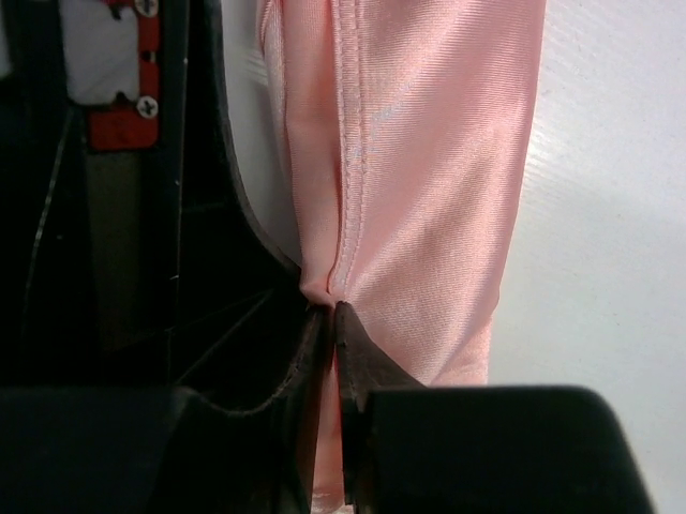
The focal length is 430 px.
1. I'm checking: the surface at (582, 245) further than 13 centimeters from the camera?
yes
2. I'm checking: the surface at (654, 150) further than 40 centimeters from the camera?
no
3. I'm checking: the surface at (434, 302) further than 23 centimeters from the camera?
no
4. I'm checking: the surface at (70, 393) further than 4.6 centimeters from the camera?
no
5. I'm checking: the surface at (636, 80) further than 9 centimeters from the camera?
yes
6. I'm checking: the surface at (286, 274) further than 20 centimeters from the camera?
no
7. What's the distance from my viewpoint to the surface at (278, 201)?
15.7 centimeters
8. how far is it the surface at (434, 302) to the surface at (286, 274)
5.9 centimeters
